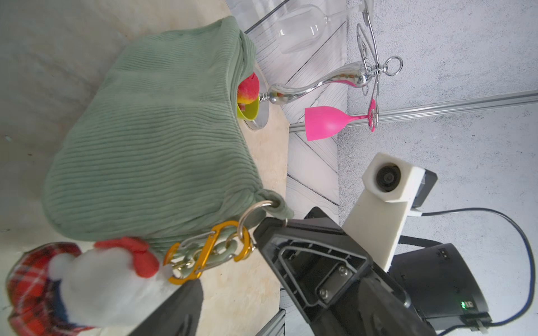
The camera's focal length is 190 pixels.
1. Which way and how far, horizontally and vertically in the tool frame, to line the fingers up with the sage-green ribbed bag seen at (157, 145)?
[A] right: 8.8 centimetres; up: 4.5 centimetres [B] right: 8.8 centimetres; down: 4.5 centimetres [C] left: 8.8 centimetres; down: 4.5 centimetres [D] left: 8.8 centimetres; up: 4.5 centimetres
D
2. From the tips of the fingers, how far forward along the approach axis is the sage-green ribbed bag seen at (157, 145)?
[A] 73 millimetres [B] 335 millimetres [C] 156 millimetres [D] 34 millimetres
A
